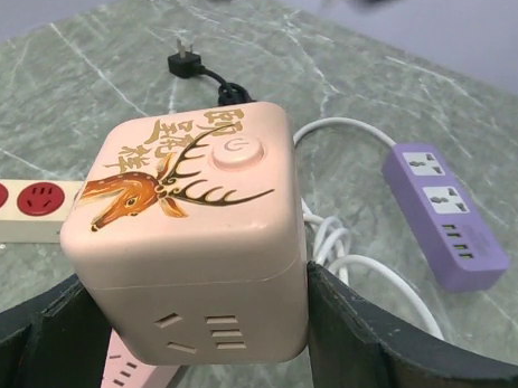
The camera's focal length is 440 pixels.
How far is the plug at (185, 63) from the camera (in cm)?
58.1
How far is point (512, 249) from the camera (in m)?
0.408
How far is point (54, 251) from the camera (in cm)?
35.9
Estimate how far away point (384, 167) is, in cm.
45.8
